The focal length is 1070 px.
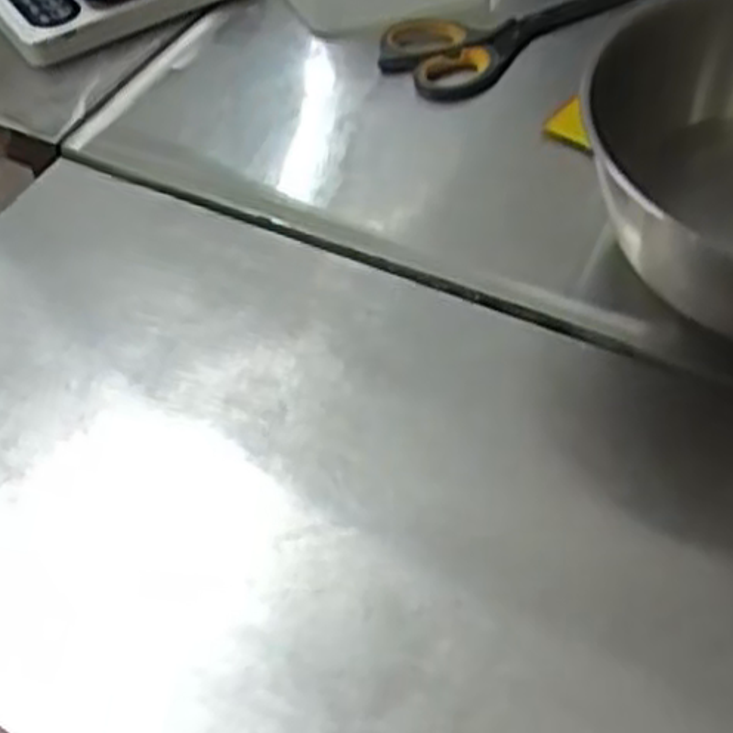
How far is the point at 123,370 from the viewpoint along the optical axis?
55.2 centimetres

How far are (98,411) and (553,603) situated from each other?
0.24 m

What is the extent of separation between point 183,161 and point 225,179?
4.3 cm

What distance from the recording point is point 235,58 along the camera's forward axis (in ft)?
2.26

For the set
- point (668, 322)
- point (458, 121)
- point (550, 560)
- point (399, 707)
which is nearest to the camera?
point (399, 707)

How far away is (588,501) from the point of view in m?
0.48

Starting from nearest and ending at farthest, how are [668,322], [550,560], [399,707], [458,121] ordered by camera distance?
[399,707]
[550,560]
[668,322]
[458,121]

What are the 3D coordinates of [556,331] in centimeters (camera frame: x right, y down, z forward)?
(9.4, -1.7, 53.3)

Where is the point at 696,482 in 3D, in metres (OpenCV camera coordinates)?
(0.150, 0.053, 0.486)

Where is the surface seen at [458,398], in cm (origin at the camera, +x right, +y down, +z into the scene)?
(4.4, 1.5, 50.5)

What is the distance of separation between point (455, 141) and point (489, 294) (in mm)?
136

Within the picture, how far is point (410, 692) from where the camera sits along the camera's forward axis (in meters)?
0.42

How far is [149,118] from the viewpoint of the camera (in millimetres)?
681

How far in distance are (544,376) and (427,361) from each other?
0.06 meters

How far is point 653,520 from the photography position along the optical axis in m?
0.48

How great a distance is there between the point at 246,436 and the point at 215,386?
0.04 meters

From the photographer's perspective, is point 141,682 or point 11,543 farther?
point 11,543

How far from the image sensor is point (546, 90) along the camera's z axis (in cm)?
63.2

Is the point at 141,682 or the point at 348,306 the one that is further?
the point at 348,306

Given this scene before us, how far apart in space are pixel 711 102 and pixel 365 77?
0.20 m

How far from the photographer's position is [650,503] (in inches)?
18.98

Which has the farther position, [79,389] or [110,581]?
[79,389]

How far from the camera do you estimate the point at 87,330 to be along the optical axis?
0.58 meters
